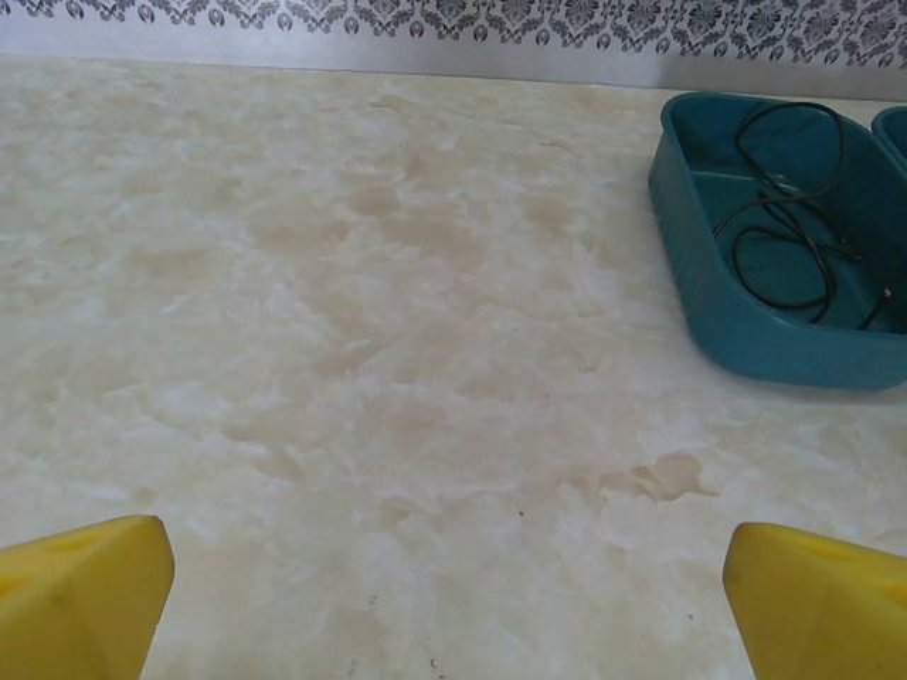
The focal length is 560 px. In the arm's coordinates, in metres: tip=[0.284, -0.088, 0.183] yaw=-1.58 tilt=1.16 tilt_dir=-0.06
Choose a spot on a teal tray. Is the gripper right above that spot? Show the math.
Teal tray: at (829, 360)
Going straight down, the gripper lands: below the image
Error right in the image ≈ 0.226 m
Error up in the image ≈ 0.155 m
Image right, in the arm's axes = (cos(yaw), sin(yaw)) = (cos(-1.58), sin(-1.58)) = (-0.009, -1.000)
Image up, in the arm's axes = (-sin(yaw), cos(yaw)) = (1.000, -0.009)
Move = error right · image right + error up · image up = 0.226 · (-0.009, -1.000) + 0.155 · (1.000, -0.009) = (0.153, -0.227) m
New position = tip + move = (0.284, -0.088) + (0.153, -0.227) = (0.437, -0.315) m
Distance to move = √(0.153² + (-0.227)²) = 0.274 m
Lined up (within 0.02 m)? 0.274 ≥ 0.02, so no
